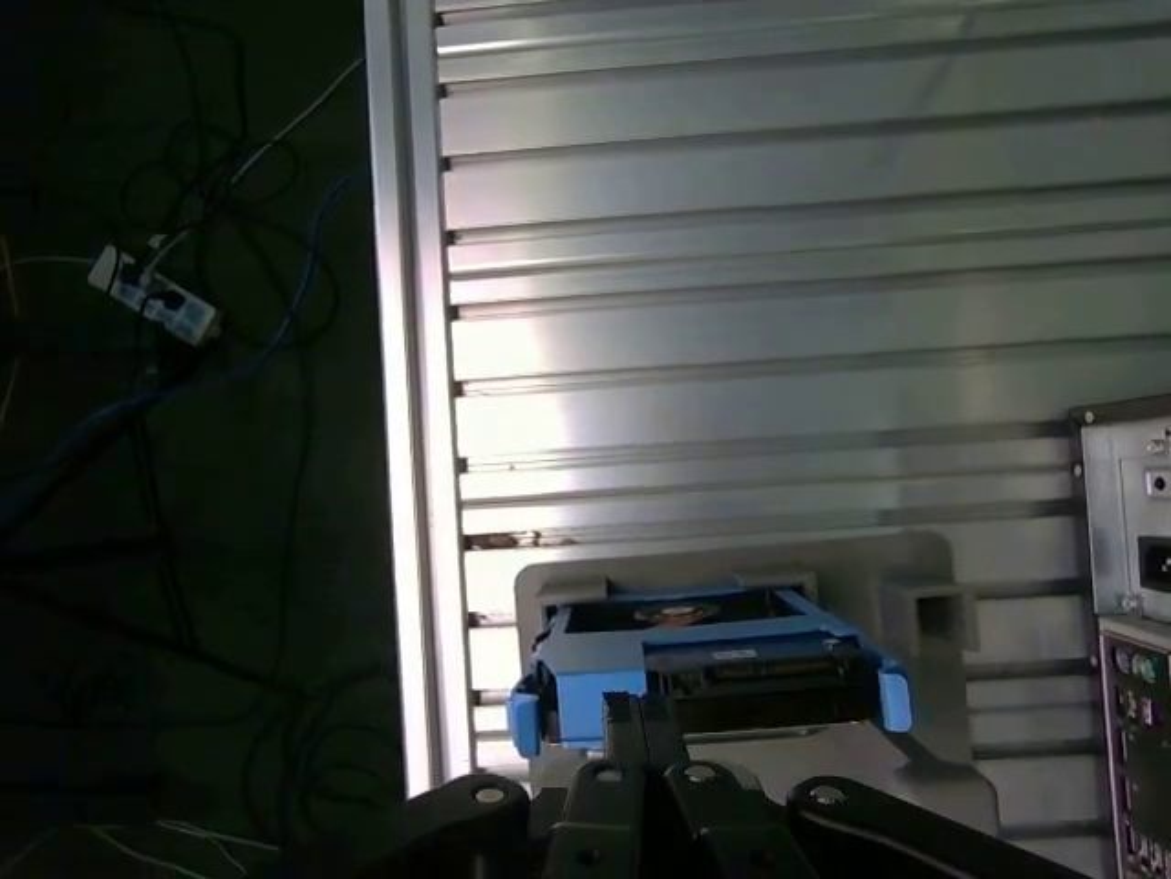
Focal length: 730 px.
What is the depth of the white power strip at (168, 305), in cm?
126.0
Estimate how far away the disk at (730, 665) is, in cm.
22.7
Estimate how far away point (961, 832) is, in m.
0.10
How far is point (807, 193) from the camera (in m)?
0.37
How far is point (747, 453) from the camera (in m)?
0.37
